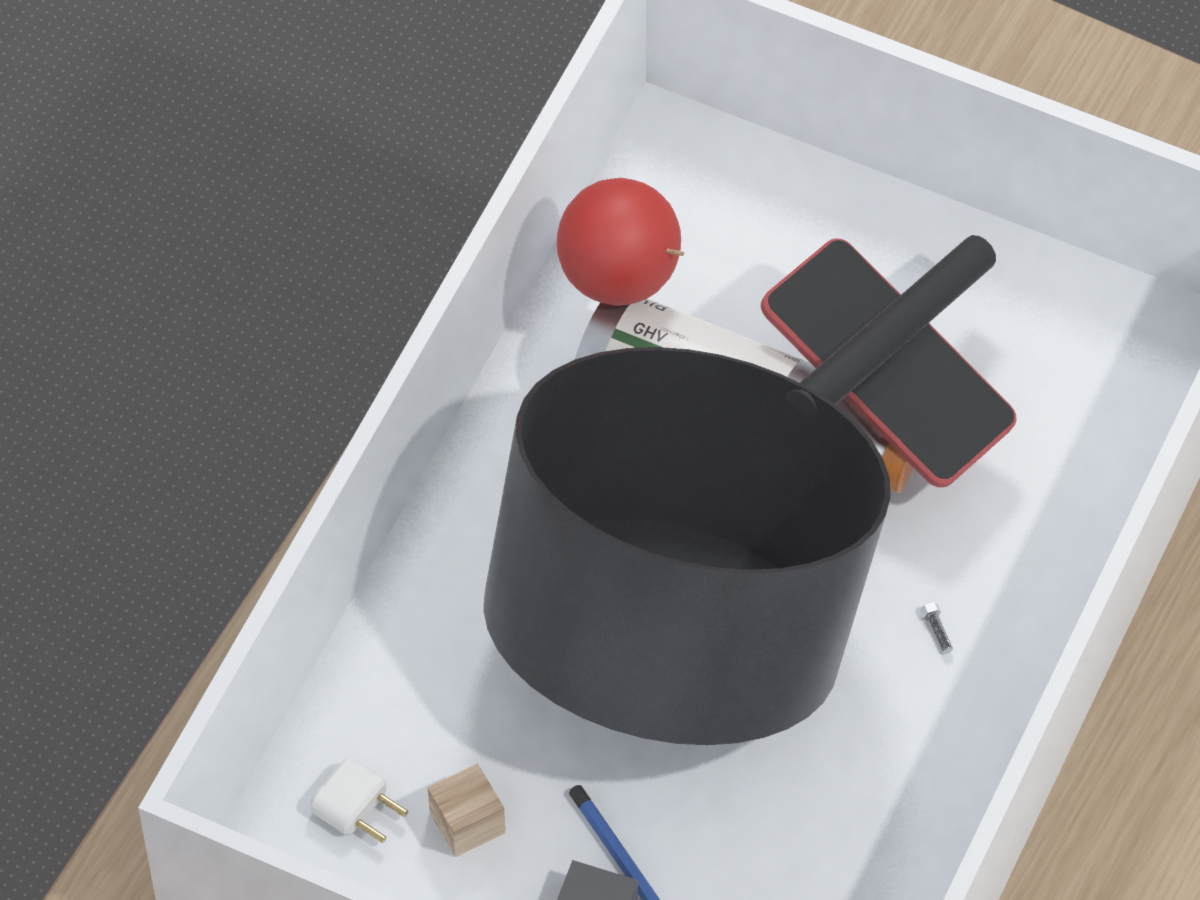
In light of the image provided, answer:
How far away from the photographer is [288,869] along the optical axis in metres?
2.529

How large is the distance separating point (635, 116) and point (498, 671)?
1.223 ft

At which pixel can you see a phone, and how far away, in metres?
(910, 384), 2.741 metres

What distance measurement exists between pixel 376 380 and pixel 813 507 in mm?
1215

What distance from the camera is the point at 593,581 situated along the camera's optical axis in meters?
2.560

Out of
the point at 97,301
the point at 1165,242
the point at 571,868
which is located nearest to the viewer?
the point at 571,868

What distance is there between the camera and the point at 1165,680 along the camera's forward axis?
2717 millimetres

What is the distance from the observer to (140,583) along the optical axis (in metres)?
3.796

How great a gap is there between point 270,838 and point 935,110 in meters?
0.557

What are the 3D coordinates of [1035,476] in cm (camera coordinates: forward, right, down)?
(278.0, 24.2, 1.5)

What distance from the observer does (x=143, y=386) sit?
3.885 m

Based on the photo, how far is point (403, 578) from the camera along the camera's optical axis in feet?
9.020

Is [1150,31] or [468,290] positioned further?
[1150,31]

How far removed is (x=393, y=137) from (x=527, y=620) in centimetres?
144.3

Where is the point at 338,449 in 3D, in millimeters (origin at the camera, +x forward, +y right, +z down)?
(3855, -201, 0)

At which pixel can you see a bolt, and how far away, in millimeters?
(938, 628), 2723 millimeters

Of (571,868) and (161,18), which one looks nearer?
(571,868)

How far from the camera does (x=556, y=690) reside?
2607 mm

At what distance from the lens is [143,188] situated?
13.058 ft
